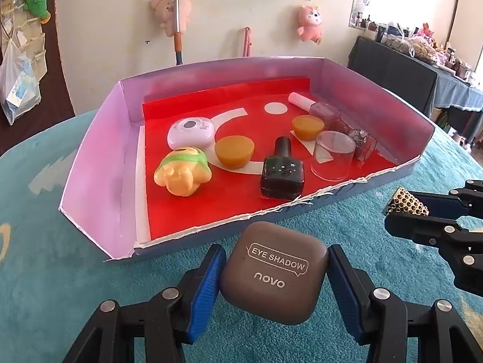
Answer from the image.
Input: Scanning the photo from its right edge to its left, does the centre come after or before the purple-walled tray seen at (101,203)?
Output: Before
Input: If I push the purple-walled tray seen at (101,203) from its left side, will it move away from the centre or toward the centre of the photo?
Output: Toward the centre
